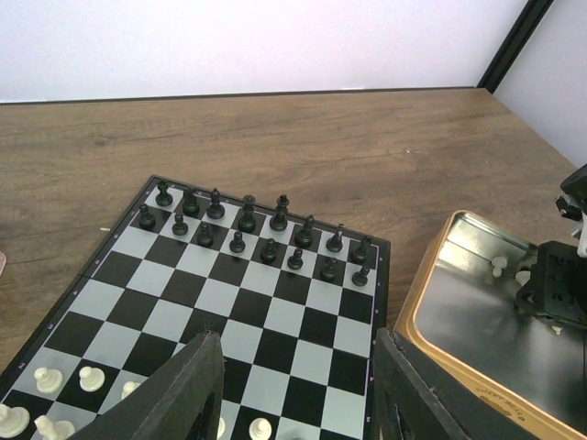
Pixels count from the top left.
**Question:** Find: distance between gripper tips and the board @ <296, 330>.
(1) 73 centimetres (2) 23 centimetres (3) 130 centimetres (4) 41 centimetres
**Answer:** 2

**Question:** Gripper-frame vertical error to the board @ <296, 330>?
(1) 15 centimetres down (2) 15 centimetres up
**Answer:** 1

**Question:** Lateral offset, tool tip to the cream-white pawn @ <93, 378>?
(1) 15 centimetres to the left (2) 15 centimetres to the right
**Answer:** 1

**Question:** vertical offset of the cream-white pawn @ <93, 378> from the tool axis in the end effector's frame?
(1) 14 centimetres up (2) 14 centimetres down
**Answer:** 2

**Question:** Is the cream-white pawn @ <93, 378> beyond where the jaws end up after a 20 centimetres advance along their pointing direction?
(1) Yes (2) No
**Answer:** 2

